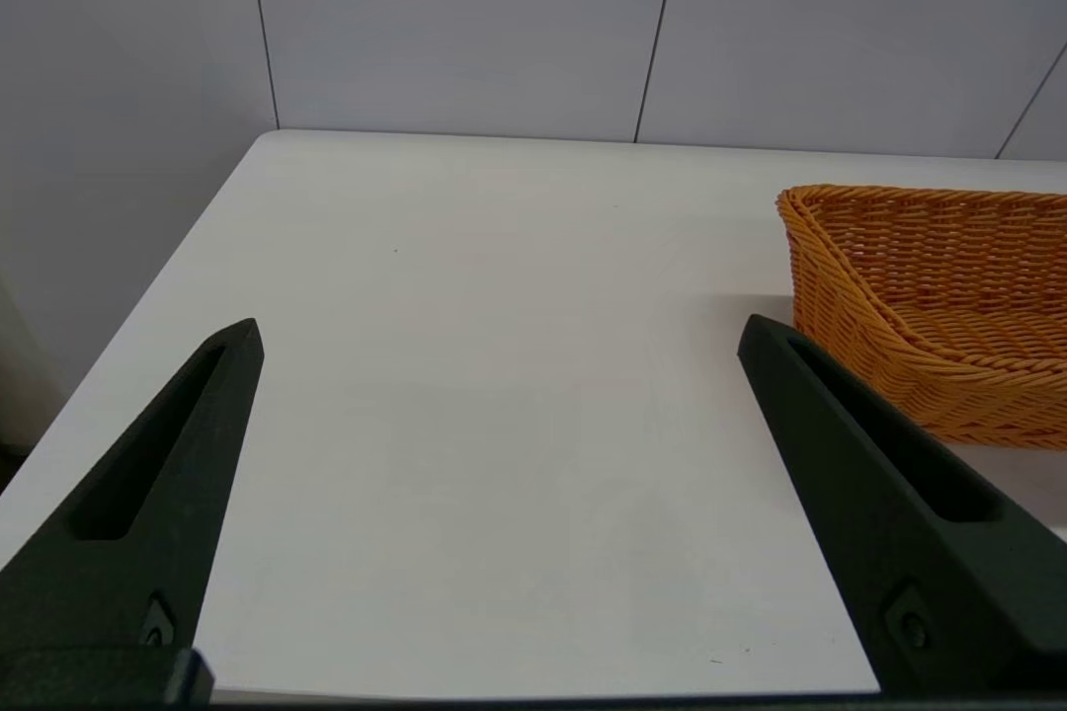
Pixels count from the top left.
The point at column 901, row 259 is 43 mm above the table.
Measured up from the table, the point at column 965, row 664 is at 207 mm.
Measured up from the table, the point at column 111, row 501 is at 207 mm.
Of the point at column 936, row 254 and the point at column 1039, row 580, the point at column 1039, row 580 is higher.
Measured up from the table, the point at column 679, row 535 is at 0 mm.
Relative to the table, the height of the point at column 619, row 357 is 0 mm.
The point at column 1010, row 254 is 51 mm above the table.
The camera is 273 mm above the table.
